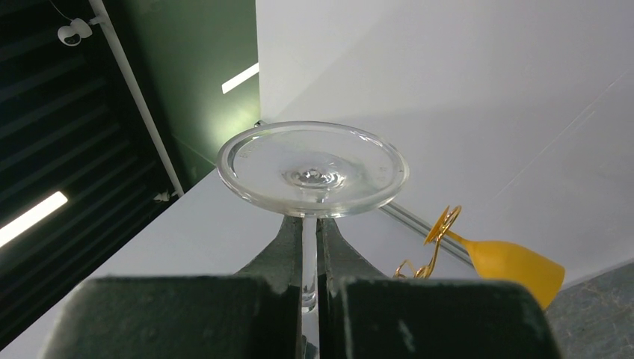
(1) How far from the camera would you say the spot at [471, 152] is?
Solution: 0.68 metres
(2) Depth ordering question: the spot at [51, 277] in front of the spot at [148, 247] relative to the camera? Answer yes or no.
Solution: no
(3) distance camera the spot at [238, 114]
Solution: 1.63 metres
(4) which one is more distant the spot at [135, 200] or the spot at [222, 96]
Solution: the spot at [135, 200]
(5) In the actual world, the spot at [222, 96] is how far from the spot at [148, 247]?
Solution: 0.98 metres
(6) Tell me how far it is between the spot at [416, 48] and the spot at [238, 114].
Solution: 1.18 metres
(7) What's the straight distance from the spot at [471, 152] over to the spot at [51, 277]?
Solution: 2.73 metres
